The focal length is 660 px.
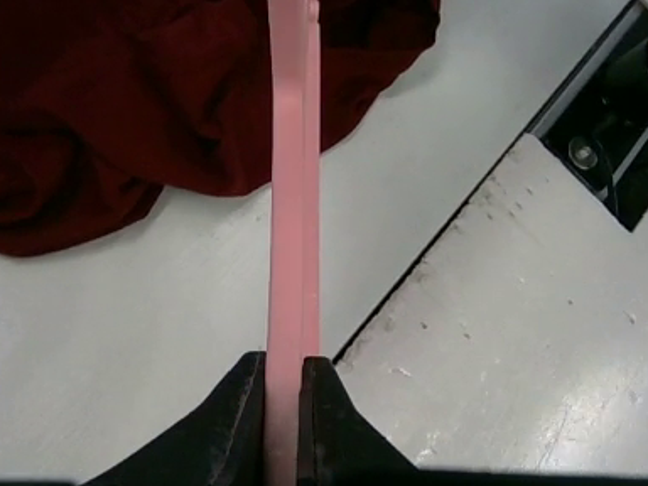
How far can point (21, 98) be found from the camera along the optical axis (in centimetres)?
38.3

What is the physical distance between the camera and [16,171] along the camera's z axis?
0.390 metres

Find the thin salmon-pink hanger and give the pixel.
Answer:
(294, 132)

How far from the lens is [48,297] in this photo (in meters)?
0.413

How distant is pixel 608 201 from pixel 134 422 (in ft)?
1.403

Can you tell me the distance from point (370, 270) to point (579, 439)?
0.214m

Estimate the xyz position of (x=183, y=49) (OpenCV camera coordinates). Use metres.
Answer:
(-0.082, -0.112, 0.391)

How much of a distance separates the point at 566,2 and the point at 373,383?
39.3 cm

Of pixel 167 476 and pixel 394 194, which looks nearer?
pixel 167 476

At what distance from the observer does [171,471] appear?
0.261 feet

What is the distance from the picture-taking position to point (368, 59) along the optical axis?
498 mm

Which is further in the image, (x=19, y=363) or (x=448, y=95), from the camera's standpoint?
(x=448, y=95)

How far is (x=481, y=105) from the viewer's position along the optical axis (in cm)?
55.7

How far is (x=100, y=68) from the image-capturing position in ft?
1.292

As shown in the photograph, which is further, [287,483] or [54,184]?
[54,184]

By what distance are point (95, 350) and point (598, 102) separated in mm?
469

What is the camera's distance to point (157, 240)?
0.445m

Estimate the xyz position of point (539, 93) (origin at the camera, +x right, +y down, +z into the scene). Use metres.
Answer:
(0.184, -0.127, 0.579)
